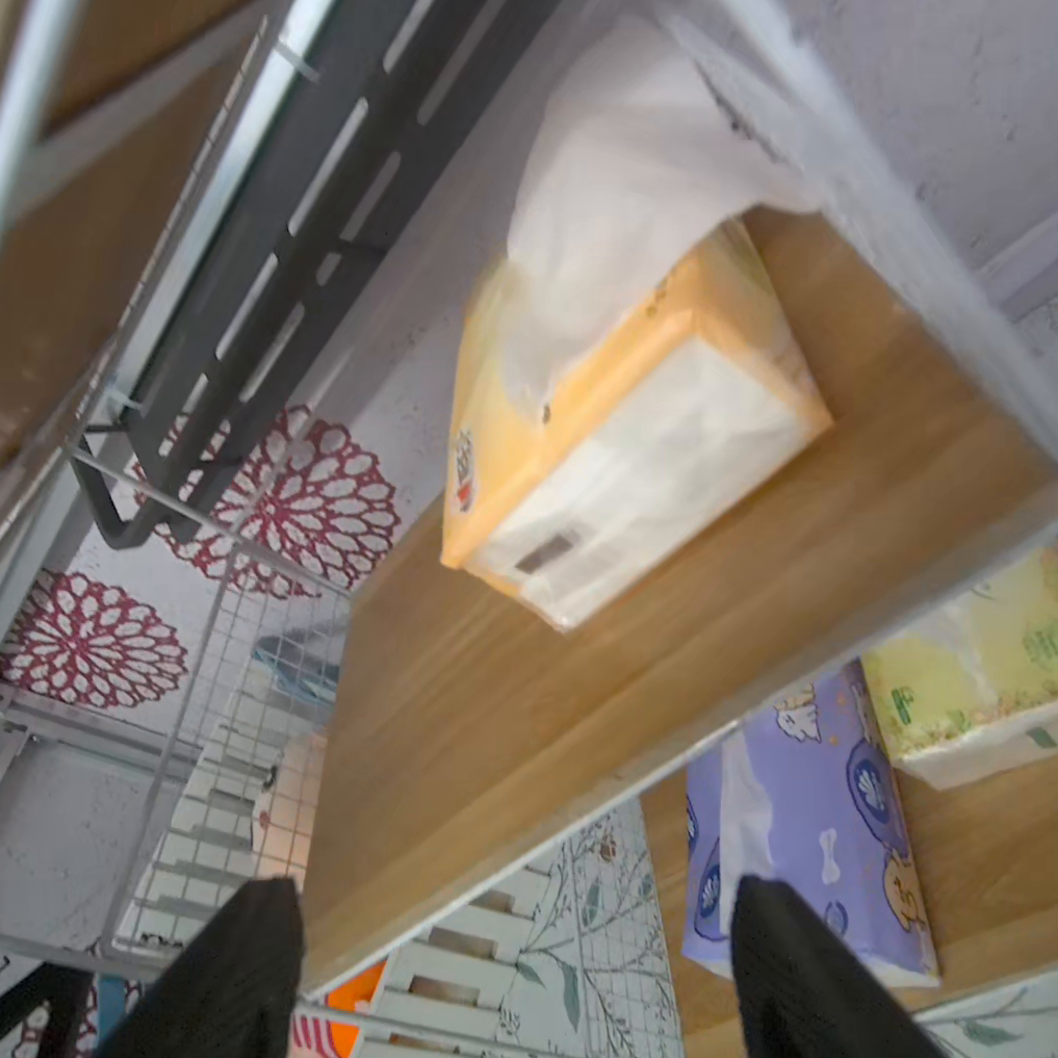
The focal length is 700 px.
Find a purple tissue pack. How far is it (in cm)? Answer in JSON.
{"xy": [802, 762], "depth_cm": 34.2}
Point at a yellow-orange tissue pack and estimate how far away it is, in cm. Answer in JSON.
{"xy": [587, 484], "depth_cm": 17.5}
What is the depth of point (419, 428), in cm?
53.0
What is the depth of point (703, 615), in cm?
17.9
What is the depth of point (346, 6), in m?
0.322
